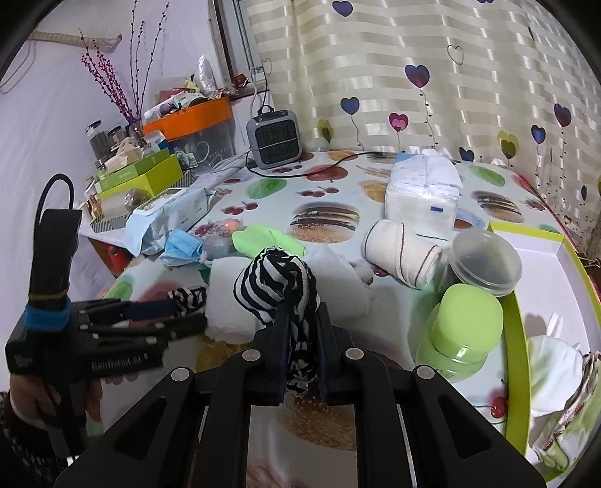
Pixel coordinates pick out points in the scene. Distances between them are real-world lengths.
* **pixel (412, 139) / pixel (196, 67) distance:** 0.684 m
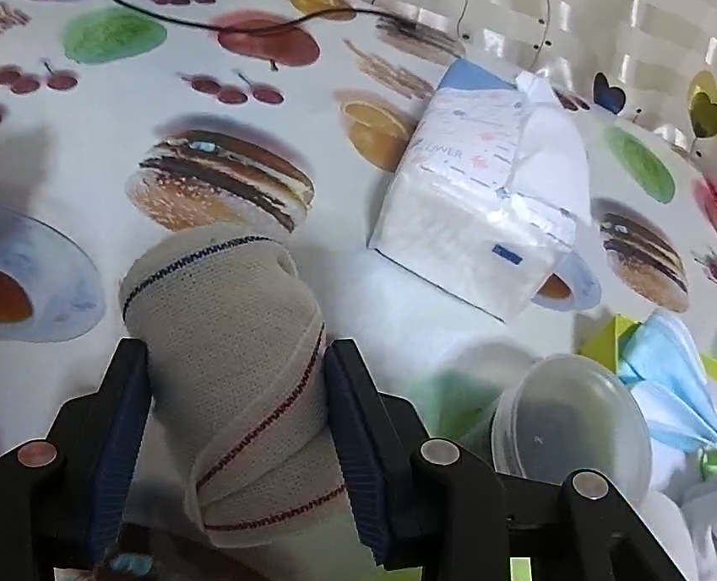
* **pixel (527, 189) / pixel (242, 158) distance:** 0.153 m
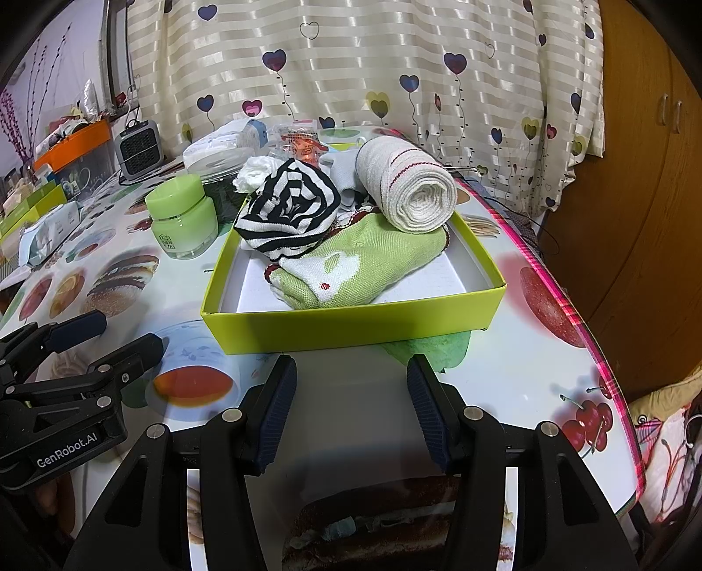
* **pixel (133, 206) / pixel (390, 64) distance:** 0.604 m
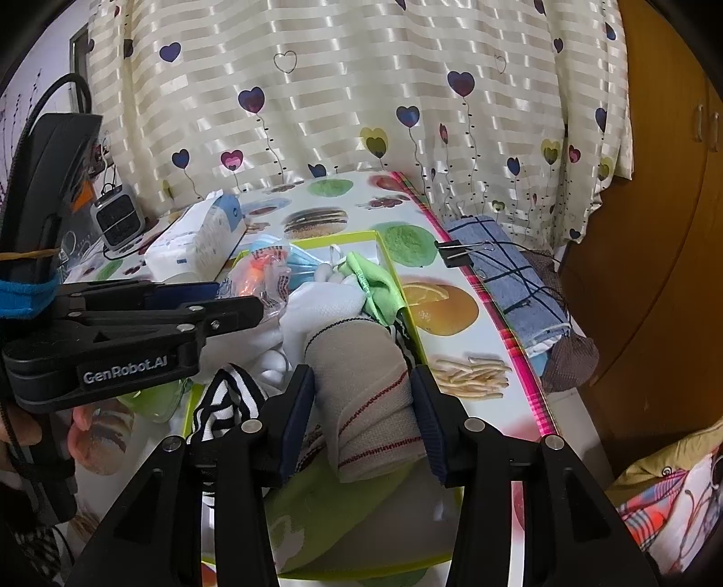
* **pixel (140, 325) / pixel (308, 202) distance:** 0.395 m
